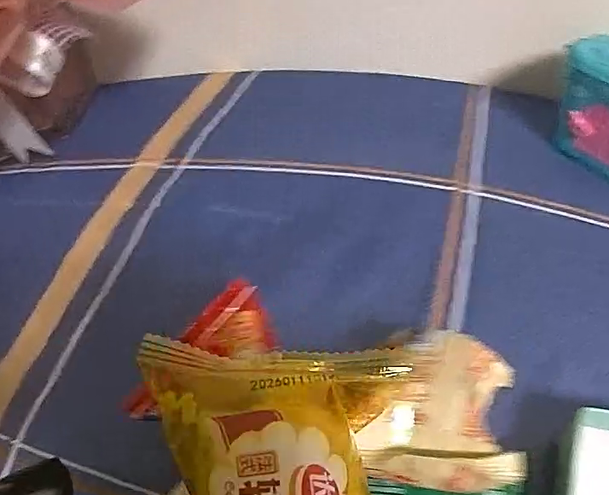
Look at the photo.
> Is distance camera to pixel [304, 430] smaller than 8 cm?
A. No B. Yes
A. No
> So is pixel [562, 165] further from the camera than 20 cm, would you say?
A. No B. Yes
B. Yes
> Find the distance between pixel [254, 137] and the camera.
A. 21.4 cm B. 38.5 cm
B. 38.5 cm
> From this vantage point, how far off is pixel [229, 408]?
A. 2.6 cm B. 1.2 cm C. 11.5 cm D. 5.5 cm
C. 11.5 cm
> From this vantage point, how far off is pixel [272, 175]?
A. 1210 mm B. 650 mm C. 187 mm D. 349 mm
D. 349 mm
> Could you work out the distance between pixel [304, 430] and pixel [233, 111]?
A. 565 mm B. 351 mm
B. 351 mm
